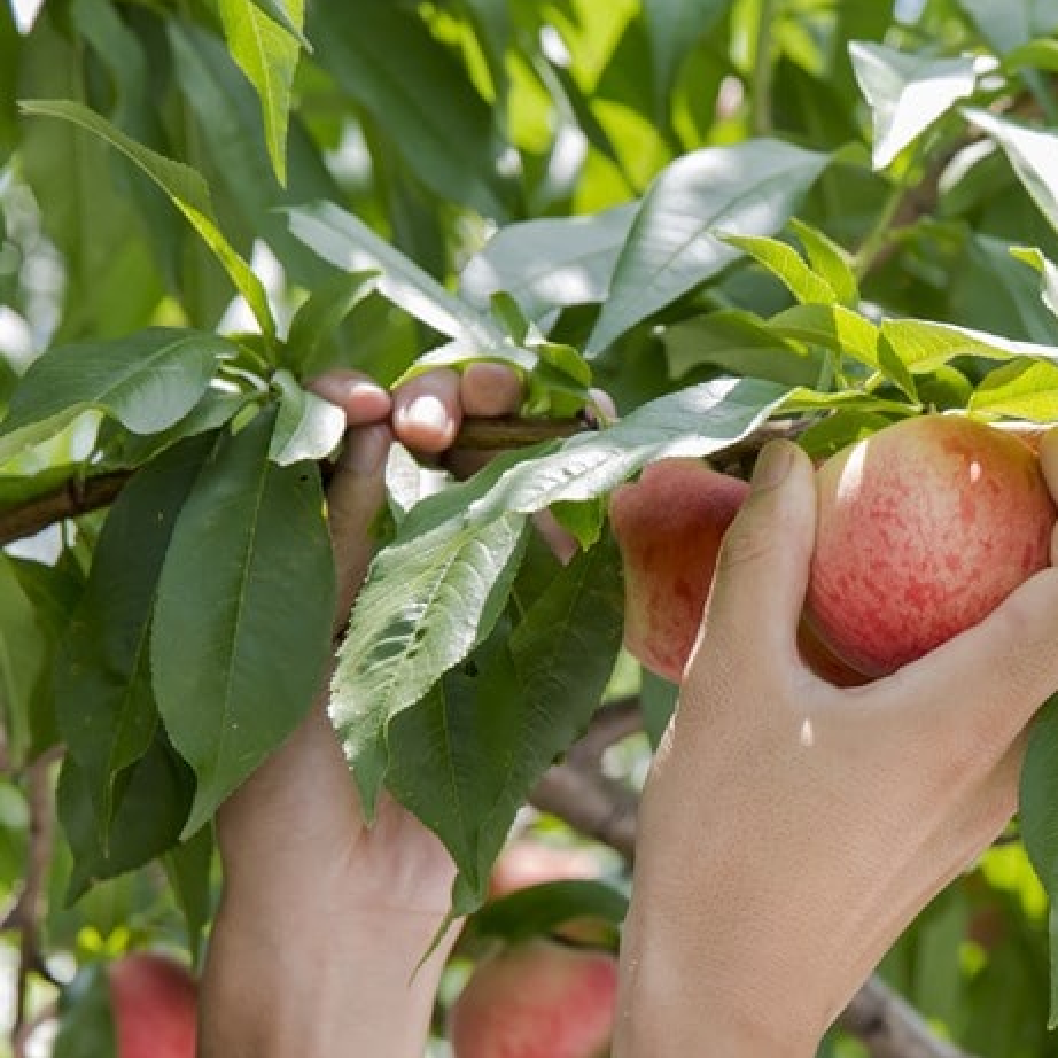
depth of the ripe peach near column 923, row 538 - 880 millimetres
pixel column 368, row 453 depth estimate - 977 millimetres
lens-to-pixel column 926, row 944 distance - 1511 millimetres
estimated depth of pixel column 983, row 604 - 906 millimetres
